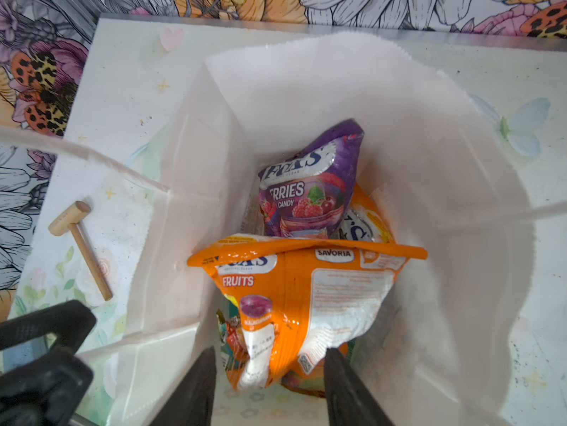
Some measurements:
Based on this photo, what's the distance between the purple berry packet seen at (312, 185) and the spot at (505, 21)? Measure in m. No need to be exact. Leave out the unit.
0.43

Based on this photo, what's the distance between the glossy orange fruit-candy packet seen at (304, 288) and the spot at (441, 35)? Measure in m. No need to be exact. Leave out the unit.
0.47

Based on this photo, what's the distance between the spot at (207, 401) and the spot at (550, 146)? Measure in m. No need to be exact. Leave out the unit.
0.49

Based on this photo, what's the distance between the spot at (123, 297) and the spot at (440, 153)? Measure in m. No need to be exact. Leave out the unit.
0.49

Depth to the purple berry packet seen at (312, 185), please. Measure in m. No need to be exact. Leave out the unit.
0.19

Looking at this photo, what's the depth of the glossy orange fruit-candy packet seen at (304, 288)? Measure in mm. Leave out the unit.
127

